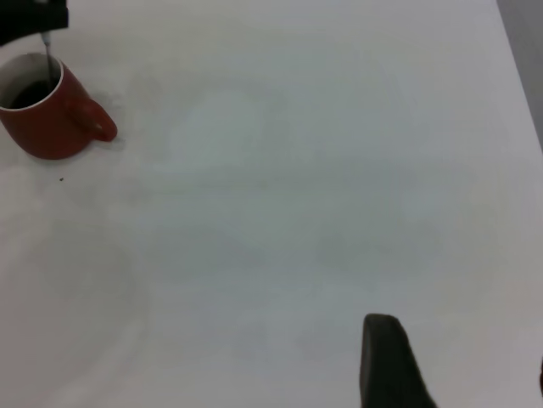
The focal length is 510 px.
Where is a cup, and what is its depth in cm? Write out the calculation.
Pixel: (52, 118)
Opposite edges: (14, 139), (79, 83)
Size in the image = sqrt((79 - 14)^2 + (139 - 83)^2) = 86 px
Physical size ≈ 9.0 cm
Depth = focal length * physical size / size in the image = 510 * 9.0 / 86 = 53.4 cm
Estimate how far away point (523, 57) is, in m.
0.666
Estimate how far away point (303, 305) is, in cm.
48.7
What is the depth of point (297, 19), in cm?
67.0
